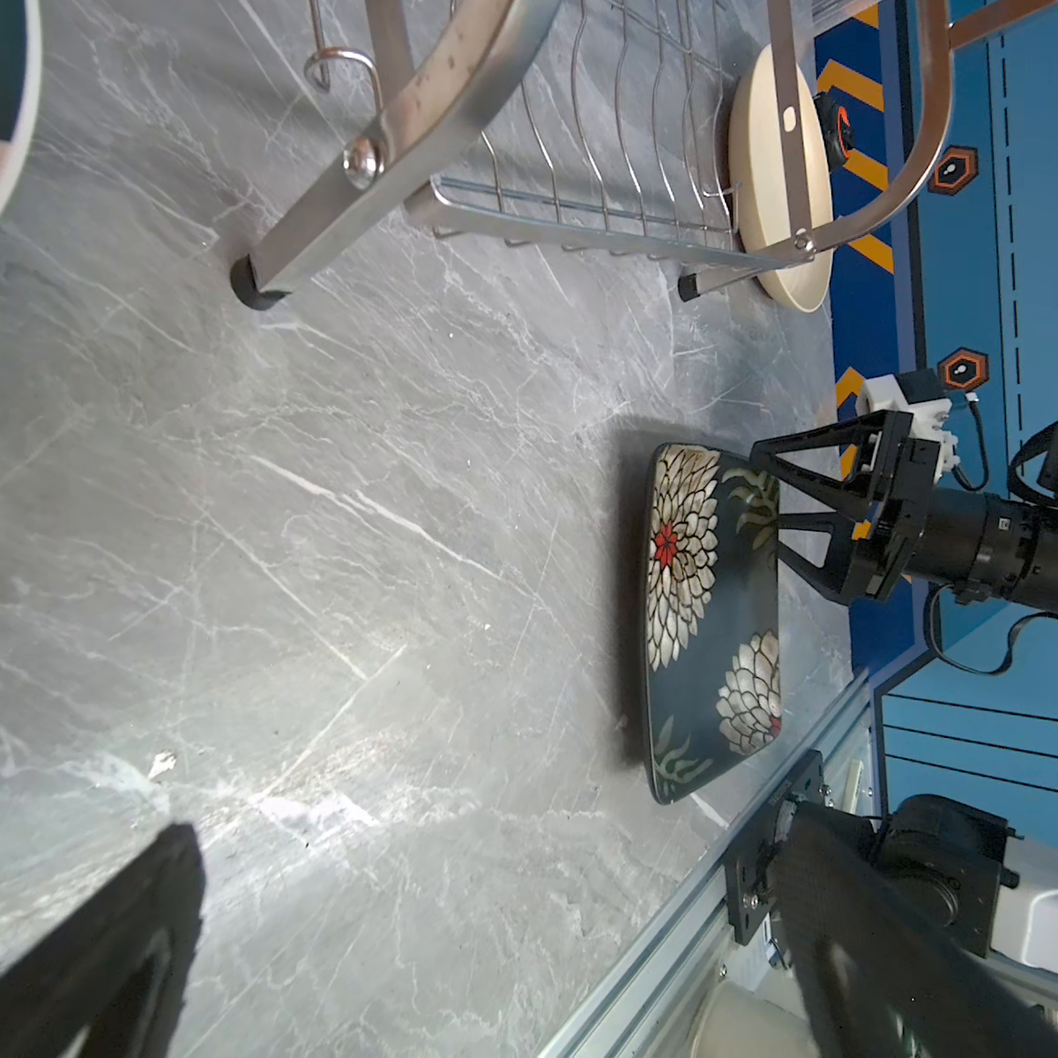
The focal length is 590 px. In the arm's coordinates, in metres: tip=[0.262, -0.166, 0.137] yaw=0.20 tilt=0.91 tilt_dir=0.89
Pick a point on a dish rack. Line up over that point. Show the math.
Dish rack: pixel (502, 71)
Where the gripper would land: (200, 715)
Gap right in the picture ~ 0.006 m
Gap up in the picture ~ 0.128 m
Picture right, in the arm's axes = (cos(yaw), sin(yaw)) = (cos(0.20), sin(0.20)) = (0.980, 0.199)
Picture up, in the arm's axes = (-sin(yaw), cos(yaw)) = (-0.199, 0.980)
Move = gap right * picture right + gap up * picture up = 0.006 * (0.980, 0.199) + 0.128 * (-0.199, 0.980) = (-0.020, 0.127) m
Goal = tip + move = (0.262, -0.166) + (-0.020, 0.127) = (0.242, -0.039) m
Distance to move = sqrt((-0.020)**2 + 0.127**2) = 0.129 m
Lined up to begin with (within 0.02 m)? 0.129 >= 0.02, so no
